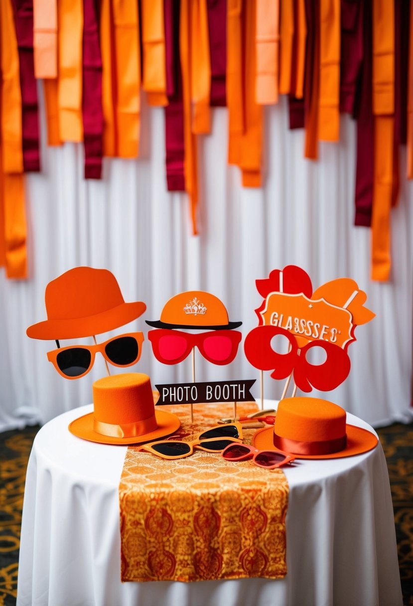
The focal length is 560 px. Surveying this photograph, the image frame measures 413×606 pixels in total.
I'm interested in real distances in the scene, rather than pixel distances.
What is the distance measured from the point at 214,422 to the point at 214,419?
0.03m

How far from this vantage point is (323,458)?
52.6 inches

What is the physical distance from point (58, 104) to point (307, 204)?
1.52 metres

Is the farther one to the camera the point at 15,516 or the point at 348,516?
the point at 15,516

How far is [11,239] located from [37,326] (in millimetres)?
1807

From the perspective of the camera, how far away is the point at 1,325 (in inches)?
132

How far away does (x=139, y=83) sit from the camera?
310 cm

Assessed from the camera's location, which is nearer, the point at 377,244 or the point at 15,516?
the point at 15,516

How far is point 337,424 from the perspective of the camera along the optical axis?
4.49 ft

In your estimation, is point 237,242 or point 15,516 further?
point 237,242

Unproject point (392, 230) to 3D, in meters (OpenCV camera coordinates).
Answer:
(1.15, -0.45, 3.45)

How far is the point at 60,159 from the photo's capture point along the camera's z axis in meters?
3.19

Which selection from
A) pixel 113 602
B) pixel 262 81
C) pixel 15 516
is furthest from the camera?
pixel 262 81

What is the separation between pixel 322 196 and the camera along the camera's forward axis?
3.31 meters

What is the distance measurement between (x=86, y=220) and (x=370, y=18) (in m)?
2.03

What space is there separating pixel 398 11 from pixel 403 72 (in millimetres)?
333

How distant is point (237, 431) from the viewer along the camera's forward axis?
153 centimetres

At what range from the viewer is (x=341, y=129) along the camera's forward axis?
3.31 meters

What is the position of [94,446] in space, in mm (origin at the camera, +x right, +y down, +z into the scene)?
(-290, 372, 1446)

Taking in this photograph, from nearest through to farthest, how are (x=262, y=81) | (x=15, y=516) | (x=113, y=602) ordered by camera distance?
(x=113, y=602)
(x=15, y=516)
(x=262, y=81)

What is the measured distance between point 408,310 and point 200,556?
8.91ft

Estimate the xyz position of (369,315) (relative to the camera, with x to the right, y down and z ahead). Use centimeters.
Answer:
(47, 4, 161)

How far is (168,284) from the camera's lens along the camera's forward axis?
10.7 ft
